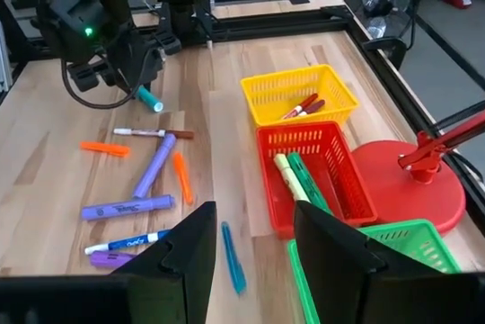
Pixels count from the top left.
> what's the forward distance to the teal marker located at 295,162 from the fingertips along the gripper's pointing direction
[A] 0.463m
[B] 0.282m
[B]
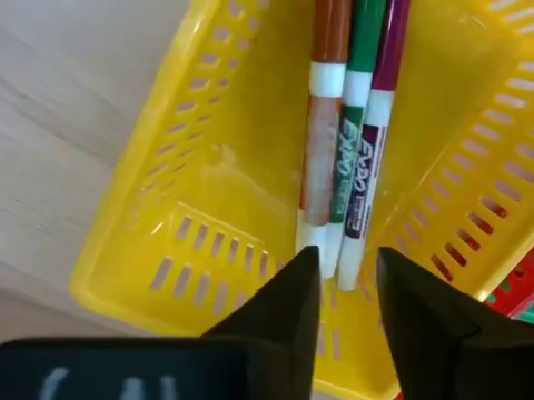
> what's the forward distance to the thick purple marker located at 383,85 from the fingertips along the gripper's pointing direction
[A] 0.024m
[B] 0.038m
[B]
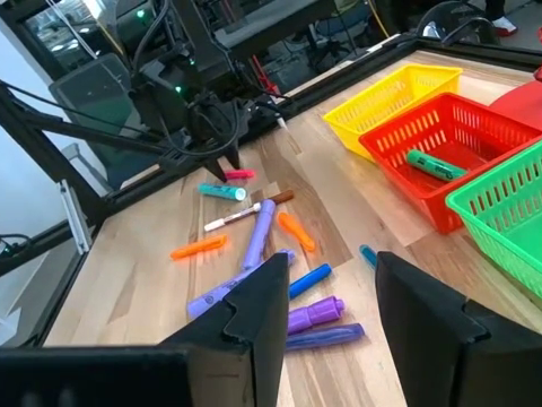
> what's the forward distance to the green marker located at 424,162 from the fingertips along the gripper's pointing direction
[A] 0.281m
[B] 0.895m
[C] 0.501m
[A]
